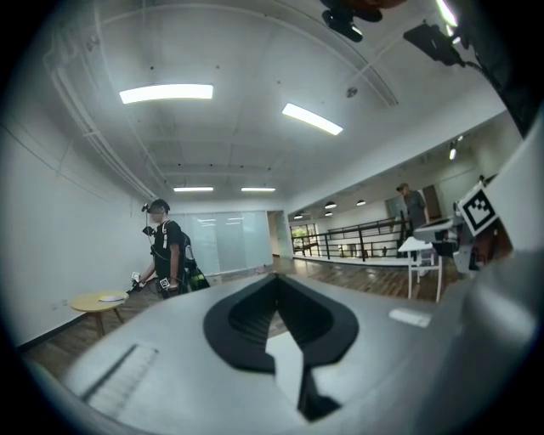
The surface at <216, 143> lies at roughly 8.8 feet from the camera.
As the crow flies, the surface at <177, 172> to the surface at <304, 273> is 14.7 feet.
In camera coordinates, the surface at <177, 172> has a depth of 10.3 feet.
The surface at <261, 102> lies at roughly 6.1 feet from the camera.
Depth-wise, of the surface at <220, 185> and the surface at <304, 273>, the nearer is the surface at <304, 273>.
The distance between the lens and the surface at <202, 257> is 12.2 feet.
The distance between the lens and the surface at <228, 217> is 14.2 feet.
